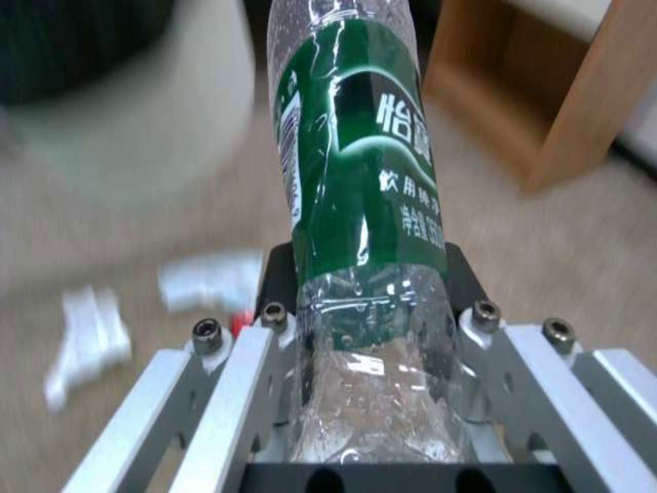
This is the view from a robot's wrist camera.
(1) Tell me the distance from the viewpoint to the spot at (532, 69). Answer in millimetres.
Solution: 1006 mm.
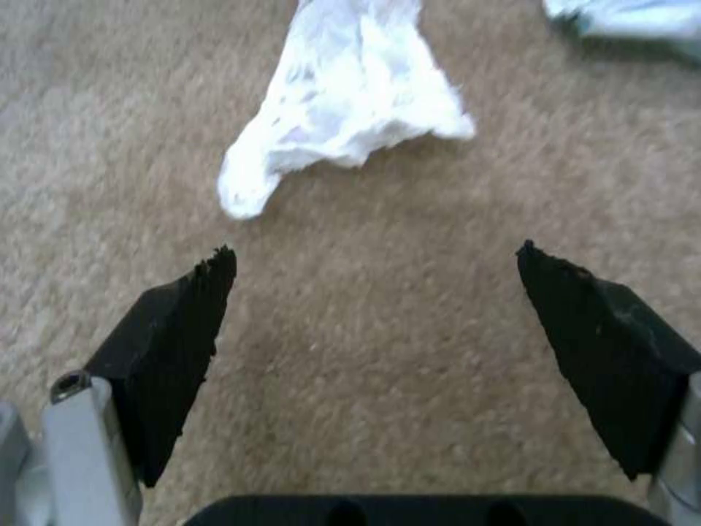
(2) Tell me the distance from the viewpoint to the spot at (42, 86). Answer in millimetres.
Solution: 187 mm.
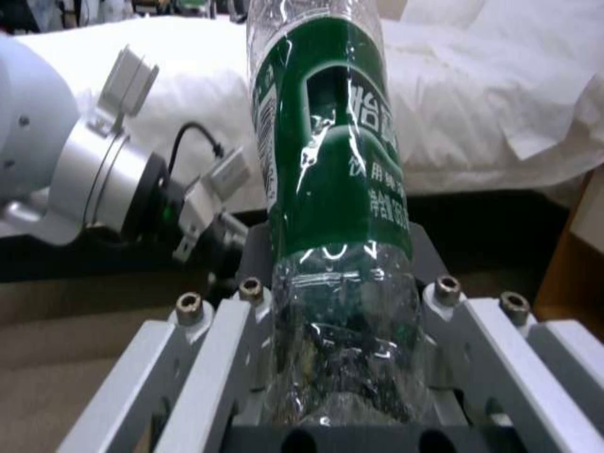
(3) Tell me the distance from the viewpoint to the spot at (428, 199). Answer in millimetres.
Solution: 834 mm.
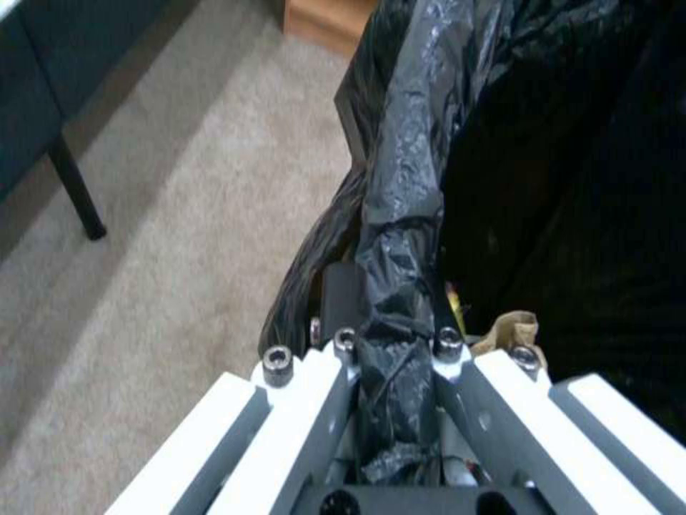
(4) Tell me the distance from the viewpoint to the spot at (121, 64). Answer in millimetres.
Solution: 753 mm.
